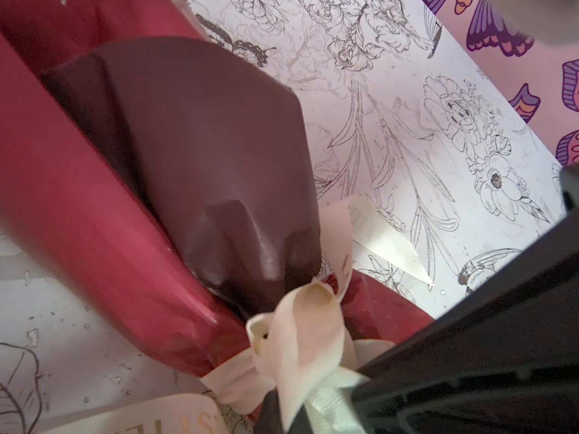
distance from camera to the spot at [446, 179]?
29.8 cm, roughly.
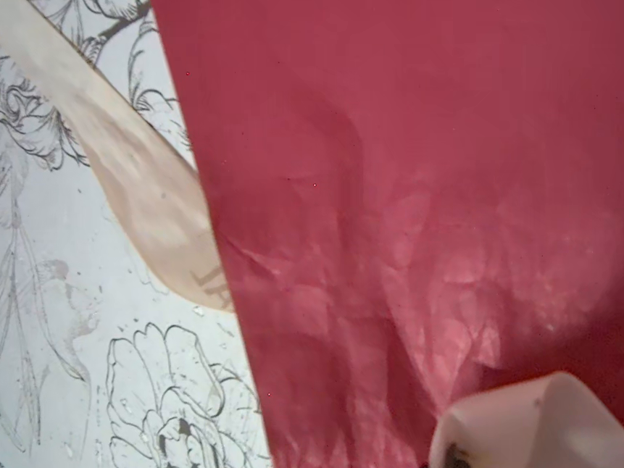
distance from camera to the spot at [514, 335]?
10.2 cm, roughly.
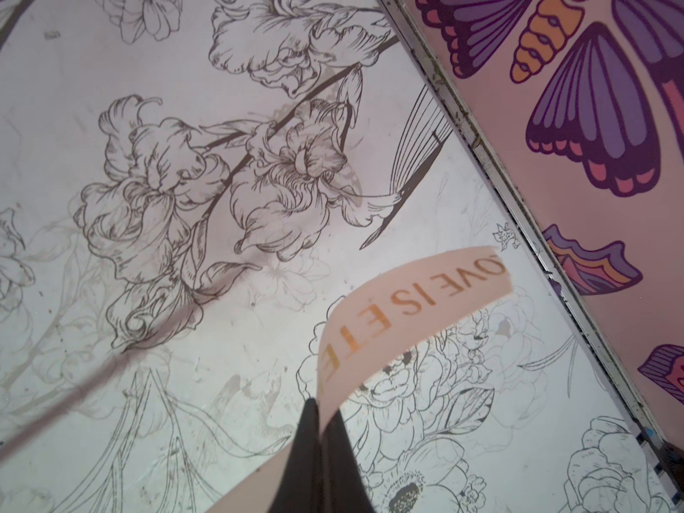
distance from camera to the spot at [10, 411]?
14.5 cm, roughly.
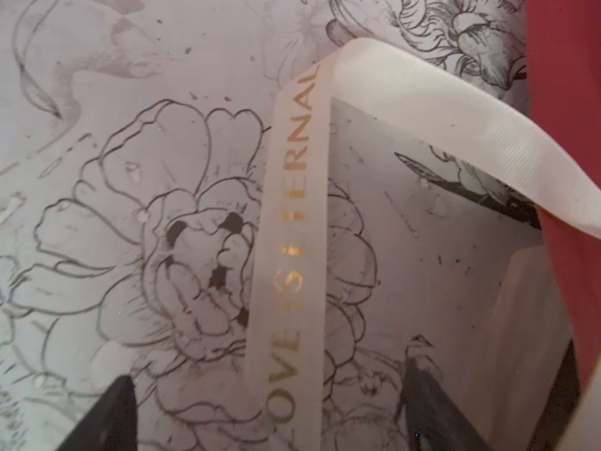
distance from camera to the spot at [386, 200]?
15.9 cm, roughly.
